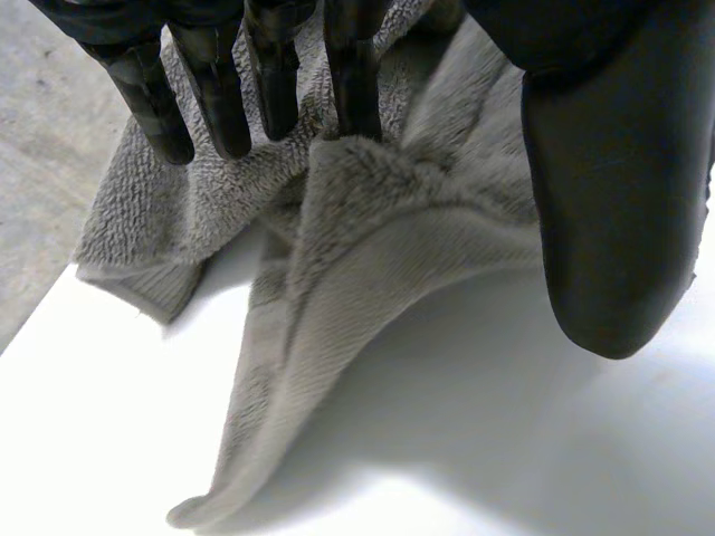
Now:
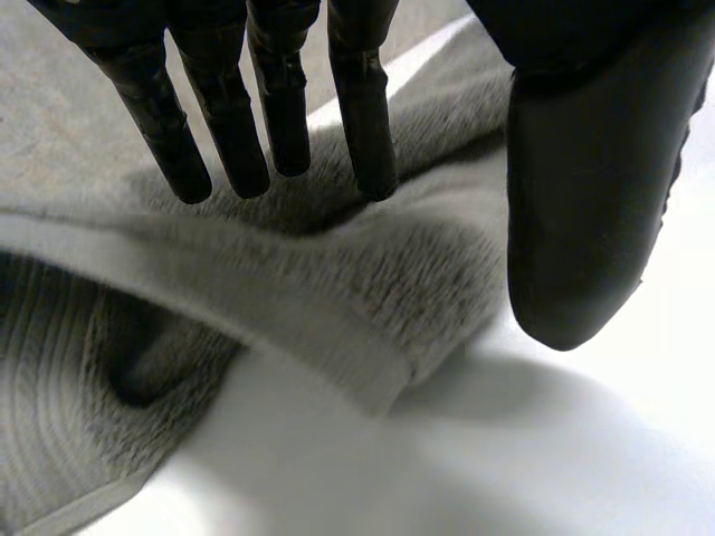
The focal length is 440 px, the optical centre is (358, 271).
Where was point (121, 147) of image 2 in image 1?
[1, 210]
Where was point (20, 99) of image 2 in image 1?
out of view
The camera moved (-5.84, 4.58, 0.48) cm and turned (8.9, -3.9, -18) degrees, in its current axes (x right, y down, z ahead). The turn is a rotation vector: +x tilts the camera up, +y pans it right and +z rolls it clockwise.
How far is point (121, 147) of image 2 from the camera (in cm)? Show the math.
Same point in image 1: (1, 210)
Lens distortion: small
With the camera's turn undone = (1, 210) rotated by (-8.9, 3.9, 18) degrees = (79, 184)
Parallax in x = 79 − 121 = -42 px
Pixels from centre = 79 − 358 = -279 px
Depth = (focal length × move right − pixels from centre × move ahead) ÷ parallax = (440 × (-5.84) − (-279) × 0.48) ÷ (-42) = (-2569.6 − (-133.92)) ÷ (-42) = -2435.68 ÷ (-42) = 58.0 cm
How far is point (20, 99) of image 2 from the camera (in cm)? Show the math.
Same point in image 1: out of view, so can't triangulate
Estimated depth ≈ 50.5 cm
